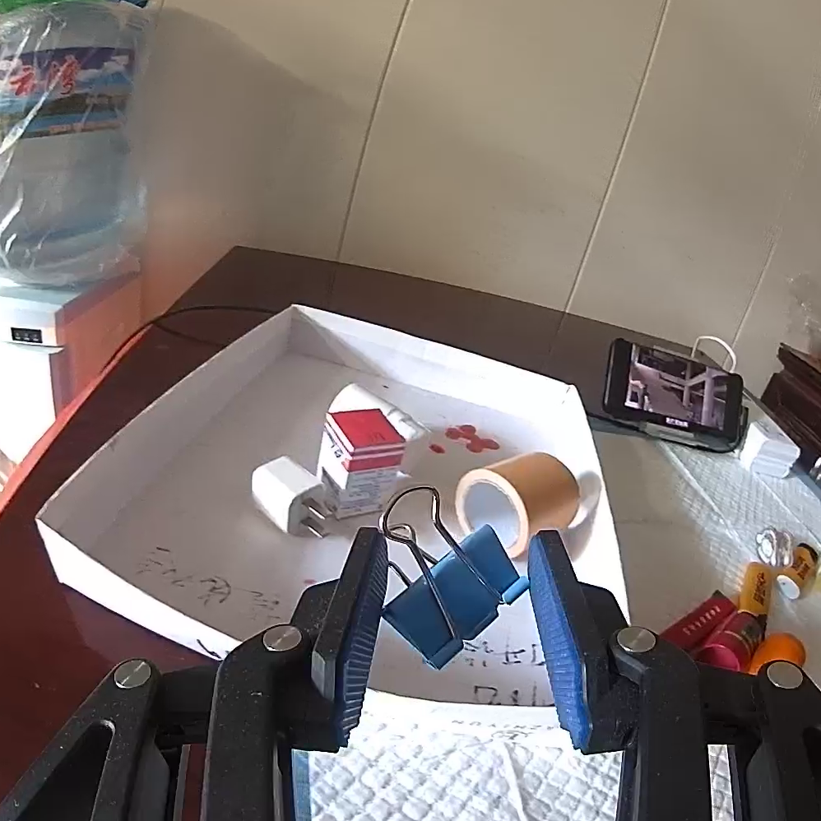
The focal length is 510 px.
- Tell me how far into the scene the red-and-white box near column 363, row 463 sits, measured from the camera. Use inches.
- 9.7 inches
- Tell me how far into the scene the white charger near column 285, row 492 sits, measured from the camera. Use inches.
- 9.1 inches
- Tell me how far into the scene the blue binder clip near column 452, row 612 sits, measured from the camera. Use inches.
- 4.3 inches
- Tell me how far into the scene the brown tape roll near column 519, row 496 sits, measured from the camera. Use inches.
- 9.7 inches
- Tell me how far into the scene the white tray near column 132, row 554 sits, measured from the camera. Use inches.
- 7.7 inches
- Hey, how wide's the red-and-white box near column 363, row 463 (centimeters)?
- 4.5 centimeters
